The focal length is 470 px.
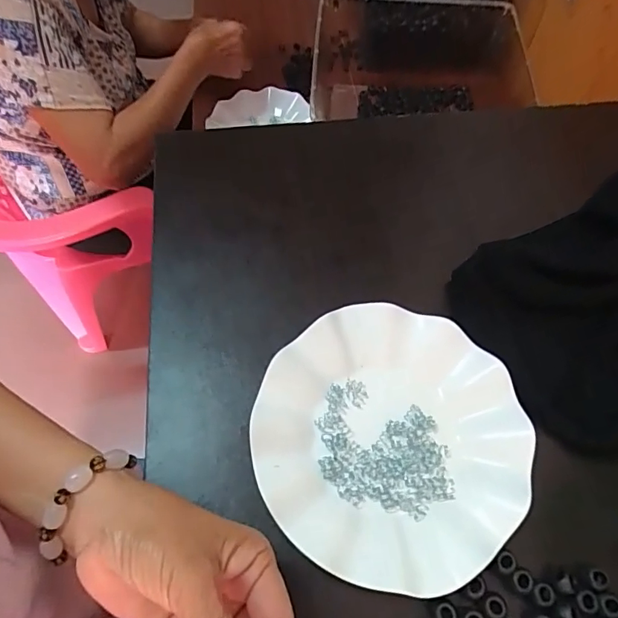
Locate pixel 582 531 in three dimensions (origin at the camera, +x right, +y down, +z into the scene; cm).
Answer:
(19.8, 16.1, 34.4)

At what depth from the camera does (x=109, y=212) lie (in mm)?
730

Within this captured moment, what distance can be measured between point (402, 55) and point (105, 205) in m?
0.567

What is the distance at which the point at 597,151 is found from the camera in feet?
1.670

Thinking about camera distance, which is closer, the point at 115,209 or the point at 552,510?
the point at 552,510

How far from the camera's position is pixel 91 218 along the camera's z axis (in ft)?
2.396

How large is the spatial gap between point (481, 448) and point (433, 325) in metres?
0.093

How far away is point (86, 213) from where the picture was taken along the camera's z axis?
733 mm

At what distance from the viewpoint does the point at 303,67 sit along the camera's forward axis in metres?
0.834

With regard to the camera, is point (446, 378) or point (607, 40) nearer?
point (446, 378)

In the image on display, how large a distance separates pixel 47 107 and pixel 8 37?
80 millimetres

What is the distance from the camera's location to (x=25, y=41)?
0.554 metres

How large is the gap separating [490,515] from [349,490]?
9.0 centimetres

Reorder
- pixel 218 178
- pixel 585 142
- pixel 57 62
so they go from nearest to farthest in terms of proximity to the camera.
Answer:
1. pixel 218 178
2. pixel 585 142
3. pixel 57 62

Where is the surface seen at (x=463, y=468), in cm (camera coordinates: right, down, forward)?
(10.6, 10.9, 32.4)

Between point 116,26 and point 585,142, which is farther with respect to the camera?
point 116,26

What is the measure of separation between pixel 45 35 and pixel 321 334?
1.684 feet

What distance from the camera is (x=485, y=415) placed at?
33.6cm

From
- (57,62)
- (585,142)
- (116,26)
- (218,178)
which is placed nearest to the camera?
(218,178)

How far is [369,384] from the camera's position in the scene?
1.163 feet

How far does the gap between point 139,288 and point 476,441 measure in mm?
1116

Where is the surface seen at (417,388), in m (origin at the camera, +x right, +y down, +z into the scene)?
(0.080, 0.059, 0.350)

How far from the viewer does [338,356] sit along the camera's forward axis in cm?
35.8
